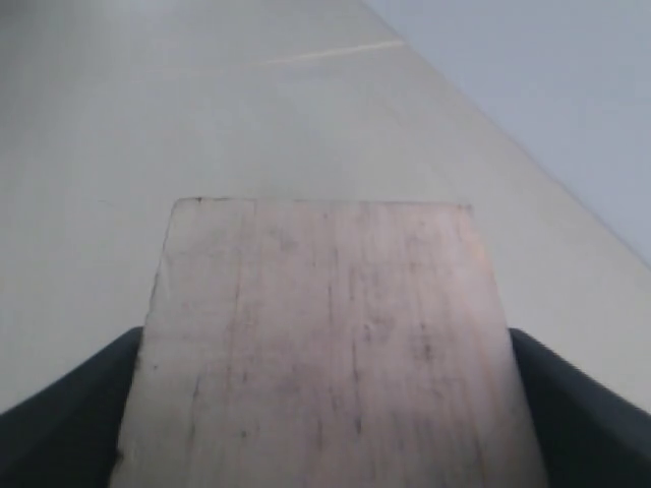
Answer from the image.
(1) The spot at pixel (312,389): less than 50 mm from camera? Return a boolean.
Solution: false
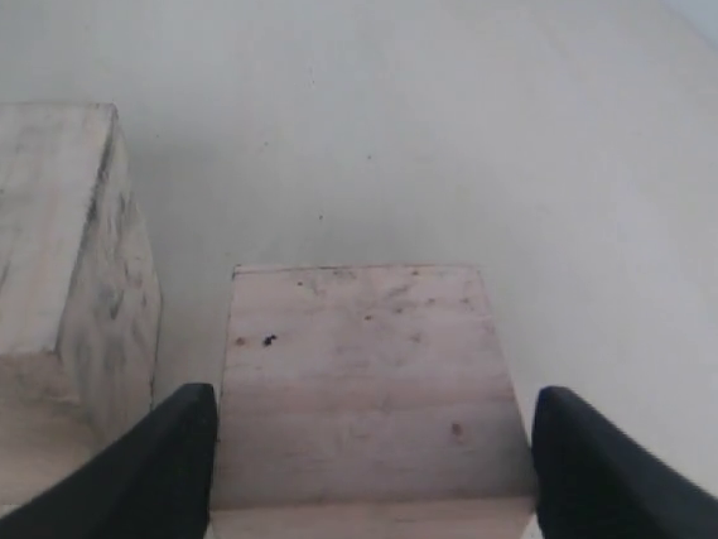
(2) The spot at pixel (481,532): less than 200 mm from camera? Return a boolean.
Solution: true
